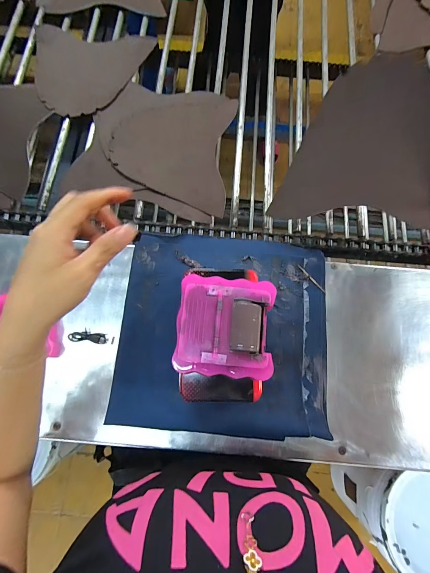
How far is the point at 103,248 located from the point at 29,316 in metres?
0.078

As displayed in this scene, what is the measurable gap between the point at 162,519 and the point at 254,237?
40.3 centimetres

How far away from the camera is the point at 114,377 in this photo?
1.344 ft

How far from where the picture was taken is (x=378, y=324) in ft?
1.447

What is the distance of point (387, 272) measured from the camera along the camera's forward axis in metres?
0.462

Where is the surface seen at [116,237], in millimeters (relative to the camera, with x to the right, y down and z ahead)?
(-83, -41, 238)

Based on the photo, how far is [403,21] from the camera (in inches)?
24.72

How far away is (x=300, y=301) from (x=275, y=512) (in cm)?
28.2

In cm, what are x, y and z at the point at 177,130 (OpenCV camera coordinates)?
(-7.4, -30.8, 55.5)

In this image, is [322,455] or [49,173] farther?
[49,173]

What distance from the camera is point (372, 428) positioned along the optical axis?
408 millimetres

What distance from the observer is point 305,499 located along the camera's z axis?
249 mm

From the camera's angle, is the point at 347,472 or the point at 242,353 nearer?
the point at 242,353

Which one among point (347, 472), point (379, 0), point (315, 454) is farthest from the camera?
point (347, 472)

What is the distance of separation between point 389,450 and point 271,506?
0.853 ft

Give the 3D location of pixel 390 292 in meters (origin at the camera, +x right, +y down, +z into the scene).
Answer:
(0.284, 0.010, 0.458)

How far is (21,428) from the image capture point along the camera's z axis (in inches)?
10.73

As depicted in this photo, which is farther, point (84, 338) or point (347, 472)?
point (347, 472)

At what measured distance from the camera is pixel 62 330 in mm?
432

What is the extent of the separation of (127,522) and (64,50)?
2.692 feet

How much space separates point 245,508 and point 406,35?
925 millimetres

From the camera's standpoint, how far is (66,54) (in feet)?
1.953

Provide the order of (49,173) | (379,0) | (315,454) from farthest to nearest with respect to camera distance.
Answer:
(379,0) → (49,173) → (315,454)
